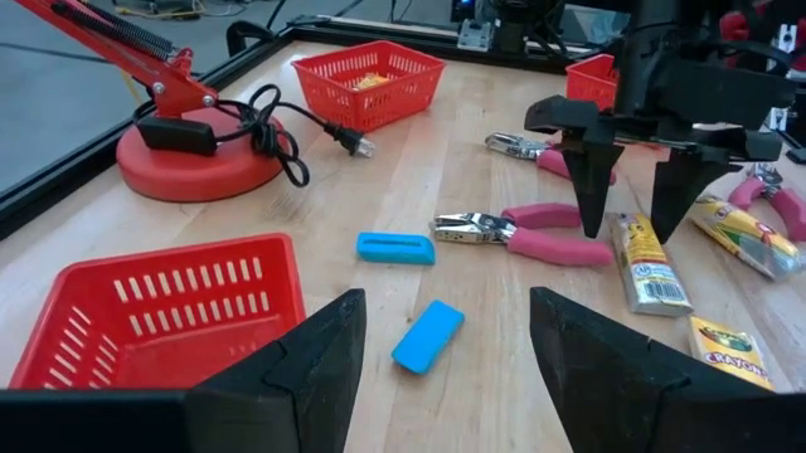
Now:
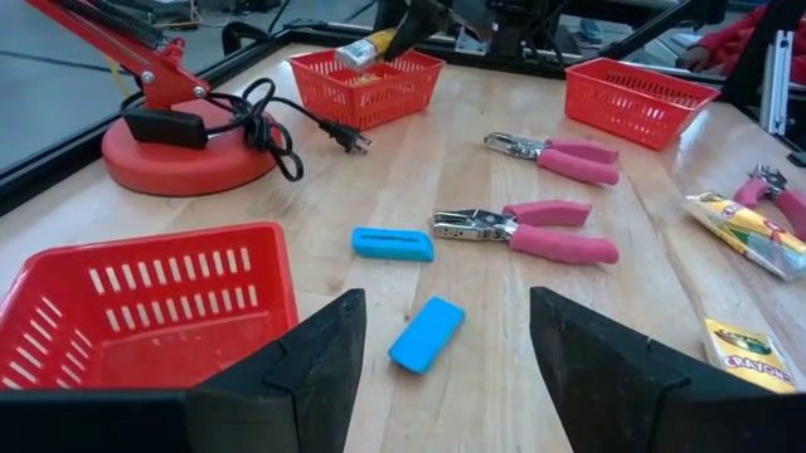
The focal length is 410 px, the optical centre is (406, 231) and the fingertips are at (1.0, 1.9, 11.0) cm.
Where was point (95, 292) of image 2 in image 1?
[119, 301]
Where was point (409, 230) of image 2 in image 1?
[412, 235]
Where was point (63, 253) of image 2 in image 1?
[91, 266]
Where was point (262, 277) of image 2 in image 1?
[273, 284]
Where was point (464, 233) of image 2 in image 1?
[463, 236]
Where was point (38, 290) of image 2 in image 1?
[70, 300]
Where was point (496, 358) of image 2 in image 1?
[493, 358]
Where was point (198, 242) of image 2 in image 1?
[213, 253]
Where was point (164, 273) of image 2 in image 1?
[182, 282]
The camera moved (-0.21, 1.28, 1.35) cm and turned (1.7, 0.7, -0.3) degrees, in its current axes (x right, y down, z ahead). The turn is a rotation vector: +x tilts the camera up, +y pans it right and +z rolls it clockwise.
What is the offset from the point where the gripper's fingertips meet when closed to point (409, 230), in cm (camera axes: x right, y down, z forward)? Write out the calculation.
In image 1: (412, 235)
Lens distortion: small
Corrected for the turn = (412, 235) rotated by (-1.7, -0.7, 0.3) degrees = (407, 247)
Disparity in y = 247 - 230 = 17 px
Pixels from centre = 247 - 231 = 16 px
Depth = (focal length * move down - pixels from centre * move ahead) / disparity = (410 * 1.28 - 16 * 1.35) / 17 = (524.8 - 21.6) / 17 = 503.2 / 17 = 29.6 cm
Right of the camera = (x - centre x) * depth / focal length = (409 - 406) * 29.6 / 410 = 0.2 cm
Down from the camera = (y - centre y) * depth / focal length = (230 - 231) * 29.6 / 410 = -0.1 cm
Offset = (right, down, depth) - fingertips = (0.2, -0.1, 29.6) - (1.0, 1.9, 11.0) = (-0.8, -2.0, 18.6) cm
Between the fingers? no
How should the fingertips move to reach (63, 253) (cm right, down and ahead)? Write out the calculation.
In image 1: (91, 266)
Lens distortion: small
Corrected for the turn = (91, 266) rotated by (-1.7, -0.7, 0.3) degrees = (82, 277)
Disparity in y = 277 - 253 = 24 px
Pixels from centre = 277 - 231 = 46 px
Depth = (focal length * move down - pixels from centre * move ahead) / disparity = (410 * 1.28 - 46 * 1.35) / 24 = (524.8 - 62.1) / 24 = 462.7 / 24 = 19.3 cm
Right of the camera ~ -16.4 cm
Down from the camera ~ 1.0 cm
Offset = (right, down, depth) - fingertips = (-16.4, 1.0, 19.3) - (1.0, 1.9, 11.0) = (-17.4, -0.9, 8.3) cm
Between the fingers? no
